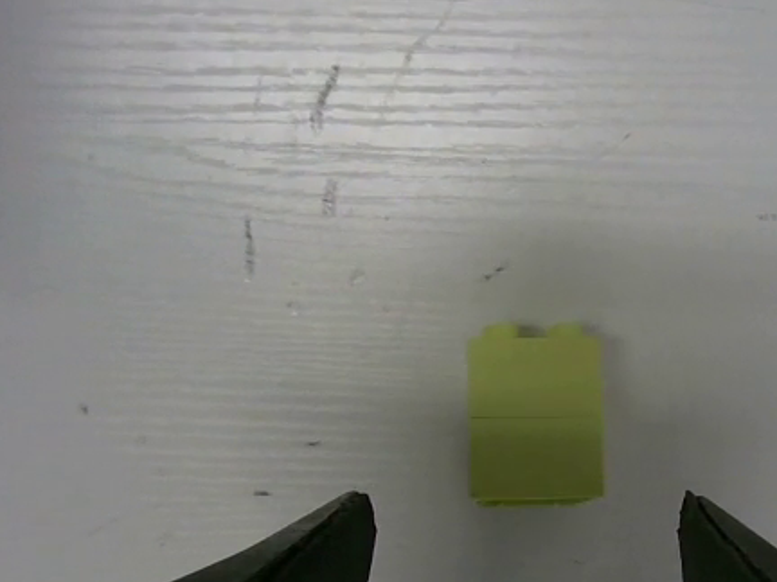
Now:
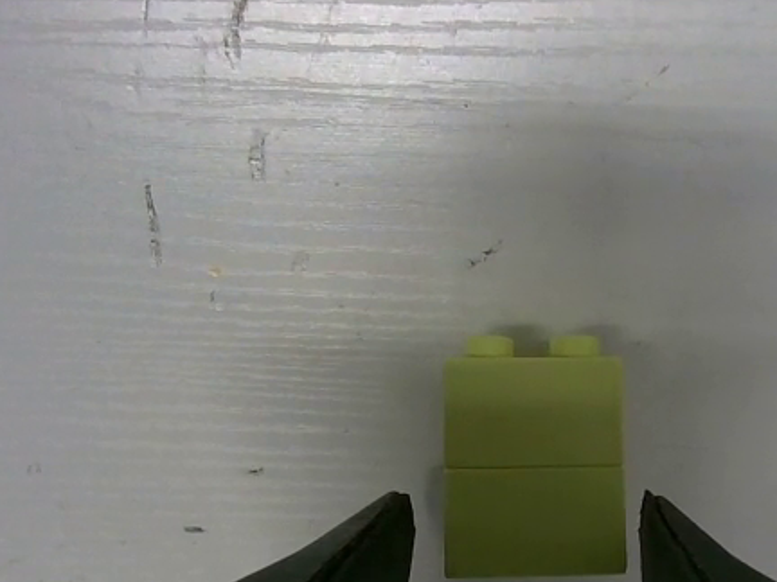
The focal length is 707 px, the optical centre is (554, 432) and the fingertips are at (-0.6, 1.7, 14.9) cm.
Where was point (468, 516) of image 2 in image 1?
[485, 453]
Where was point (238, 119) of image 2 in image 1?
[317, 172]
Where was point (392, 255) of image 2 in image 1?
[426, 273]
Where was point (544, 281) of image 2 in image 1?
[539, 290]
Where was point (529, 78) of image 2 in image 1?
[529, 142]
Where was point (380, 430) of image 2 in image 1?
[412, 409]
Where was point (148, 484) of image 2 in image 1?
[228, 454]
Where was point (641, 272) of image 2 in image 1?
[612, 283]
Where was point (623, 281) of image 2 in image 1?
[599, 289]
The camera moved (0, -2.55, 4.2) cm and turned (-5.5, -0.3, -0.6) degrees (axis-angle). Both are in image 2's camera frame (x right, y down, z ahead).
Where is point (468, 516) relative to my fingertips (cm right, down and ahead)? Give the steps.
In image 1: (485, 453)
Lens distortion: small
Without the rotation = (485, 453) rotated by (5.5, 0.3, 0.6) degrees = (489, 384)
Shift in y = 384 − 516 = -132 px
Pixels from centre = 384 − 432 = -48 px
Depth = (focal length × move down − pixels from centre × move ahead) ÷ shift = (707 × (-2.55) − (-48) × 4.2) ÷ (-132) = (-1802.85 − (-201.6)) ÷ (-132) = -1601.25 ÷ (-132) = 12.1 cm
Right of the camera = (x − centre x) × depth ÷ focal length = (468 − 554) × 12.1 ÷ 707 = -1.5 cm
Down from the camera = (y − centre y) × depth ÷ focal length = (516 − 432) × 12.1 ÷ 707 = 1.4 cm
Offset = (right, down, depth) − fingertips = (-1.5, 1.4, 12.1) − (-0.6, 1.7, 14.9) = (-0.9, -0.3, -2.8) cm
Is that point where the fingertips would close? no
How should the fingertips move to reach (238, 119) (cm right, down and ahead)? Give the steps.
In image 1: (317, 172)
Lens distortion: small
Without the rotation = (317, 172) rotated by (5.5, 0.3, 0.6) degrees = (315, 90)
Shift in x = 315 − 238 = 77 px
Pixels from centre = 315 − 554 = -239 px
Depth = (focal length × move right − pixels from centre × move ahead) ÷ shift = (707 × 0 − (-239) × 4.2) ÷ 77 = (0 − (-1003.8)) ÷ 77 = 1003.8 ÷ 77 = 13.0 cm
Right of the camera = (x − centre x) × depth ÷ focal length = (238 − 554) × 13.0 ÷ 707 = -5.8 cm
Down from the camera = (y − centre y) × depth ÷ focal length = (119 − 432) × 13.0 ÷ 707 = -5.8 cm
Offset = (right, down, depth) − fingertips = (-5.8, -5.8, 13.0) − (-0.6, 1.7, 14.9) = (-5.2, -7.5, -1.9) cm
Is that point where the fingertips would close? no
